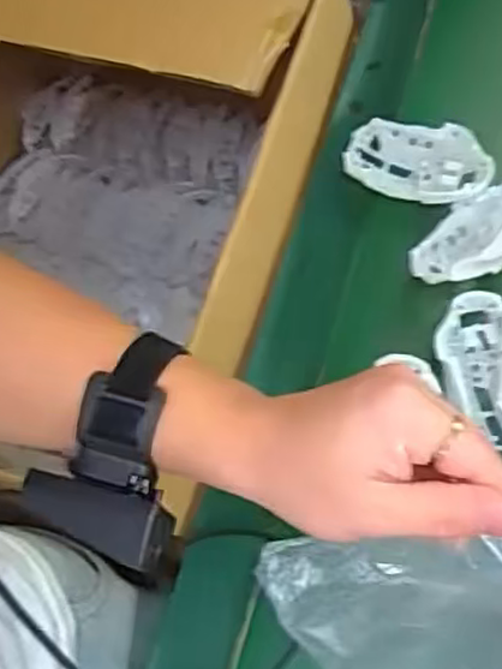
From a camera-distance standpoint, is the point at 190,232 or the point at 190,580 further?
the point at 190,232

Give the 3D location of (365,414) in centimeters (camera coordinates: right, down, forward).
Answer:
(4.9, 3.4, 34.1)

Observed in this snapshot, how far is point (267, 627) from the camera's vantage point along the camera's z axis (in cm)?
54.8

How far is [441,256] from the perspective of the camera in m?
0.617

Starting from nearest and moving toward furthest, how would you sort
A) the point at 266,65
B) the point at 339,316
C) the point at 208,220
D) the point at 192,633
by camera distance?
the point at 192,633 → the point at 266,65 → the point at 339,316 → the point at 208,220

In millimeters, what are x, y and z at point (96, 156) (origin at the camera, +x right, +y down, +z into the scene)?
(-170, -197, 898)

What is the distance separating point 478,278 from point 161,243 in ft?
1.281

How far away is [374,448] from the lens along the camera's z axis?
1.108 feet

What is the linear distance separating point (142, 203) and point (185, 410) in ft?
1.815

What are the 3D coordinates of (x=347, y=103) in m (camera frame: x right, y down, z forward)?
(0.082, -0.194, 0.674)

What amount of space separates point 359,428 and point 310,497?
0.038 m

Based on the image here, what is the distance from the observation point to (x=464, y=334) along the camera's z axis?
578mm

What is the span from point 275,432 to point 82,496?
9.6 centimetres

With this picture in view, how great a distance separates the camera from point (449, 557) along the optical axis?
0.365m

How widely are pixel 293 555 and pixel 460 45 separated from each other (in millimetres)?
727

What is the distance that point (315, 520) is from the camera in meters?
0.353

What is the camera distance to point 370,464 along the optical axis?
338 mm

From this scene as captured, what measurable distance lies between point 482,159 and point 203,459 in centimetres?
38.0

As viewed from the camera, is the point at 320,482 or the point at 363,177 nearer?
the point at 320,482

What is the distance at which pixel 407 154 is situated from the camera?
65.4 centimetres

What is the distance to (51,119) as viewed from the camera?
917 millimetres

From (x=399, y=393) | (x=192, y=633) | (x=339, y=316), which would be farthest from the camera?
(x=339, y=316)
